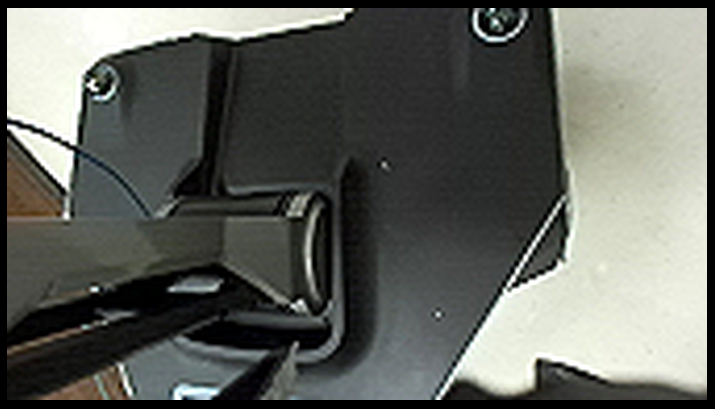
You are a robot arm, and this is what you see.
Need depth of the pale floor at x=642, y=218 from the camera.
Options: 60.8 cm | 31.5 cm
60.8 cm
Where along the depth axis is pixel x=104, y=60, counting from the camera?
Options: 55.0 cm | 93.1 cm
55.0 cm
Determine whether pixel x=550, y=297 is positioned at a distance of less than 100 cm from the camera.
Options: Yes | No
Yes
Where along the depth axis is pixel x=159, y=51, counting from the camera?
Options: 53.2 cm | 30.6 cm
53.2 cm
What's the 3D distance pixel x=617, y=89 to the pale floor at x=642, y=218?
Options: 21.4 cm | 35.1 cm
21.4 cm
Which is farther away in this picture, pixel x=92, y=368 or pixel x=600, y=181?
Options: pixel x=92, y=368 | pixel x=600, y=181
pixel x=600, y=181
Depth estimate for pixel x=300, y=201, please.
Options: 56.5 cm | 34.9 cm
34.9 cm
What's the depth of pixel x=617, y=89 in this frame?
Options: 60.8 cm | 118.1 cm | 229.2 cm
60.8 cm
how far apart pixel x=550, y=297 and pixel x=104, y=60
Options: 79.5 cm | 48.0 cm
79.5 cm
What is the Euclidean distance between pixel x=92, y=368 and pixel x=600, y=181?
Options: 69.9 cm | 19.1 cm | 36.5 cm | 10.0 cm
69.9 cm
